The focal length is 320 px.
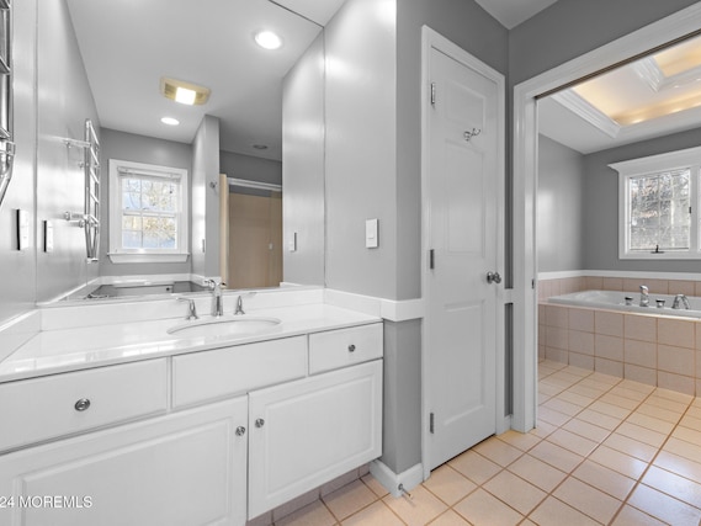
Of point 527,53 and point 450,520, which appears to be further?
point 527,53

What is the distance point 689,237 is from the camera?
11.5ft

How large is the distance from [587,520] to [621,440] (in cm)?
83

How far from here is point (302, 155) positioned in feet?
6.29

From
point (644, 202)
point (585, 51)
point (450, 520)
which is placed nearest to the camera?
point (450, 520)

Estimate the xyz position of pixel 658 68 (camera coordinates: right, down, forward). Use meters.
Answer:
(2.69, -1.69, 2.70)

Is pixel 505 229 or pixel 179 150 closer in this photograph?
pixel 179 150

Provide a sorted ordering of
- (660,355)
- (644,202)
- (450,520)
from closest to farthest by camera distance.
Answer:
(450,520) → (660,355) → (644,202)

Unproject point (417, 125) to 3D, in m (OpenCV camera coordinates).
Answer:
(0.31, -0.64, 1.49)

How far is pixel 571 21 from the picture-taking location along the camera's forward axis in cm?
168

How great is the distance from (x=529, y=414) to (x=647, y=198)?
365 centimetres

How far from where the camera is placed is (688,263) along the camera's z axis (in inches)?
136

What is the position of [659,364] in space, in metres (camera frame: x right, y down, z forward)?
(2.53, 0.83, 2.53)

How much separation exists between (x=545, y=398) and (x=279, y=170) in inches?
98.6

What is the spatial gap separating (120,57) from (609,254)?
17.0 feet

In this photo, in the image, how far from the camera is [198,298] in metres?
1.55

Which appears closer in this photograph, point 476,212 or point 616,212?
point 476,212

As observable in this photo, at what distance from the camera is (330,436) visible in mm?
1346

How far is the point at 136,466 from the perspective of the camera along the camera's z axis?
0.97 m

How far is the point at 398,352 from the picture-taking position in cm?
147

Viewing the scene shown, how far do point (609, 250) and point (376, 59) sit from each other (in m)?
4.23

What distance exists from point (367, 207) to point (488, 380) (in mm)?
1213

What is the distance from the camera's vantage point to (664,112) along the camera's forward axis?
11.1 feet
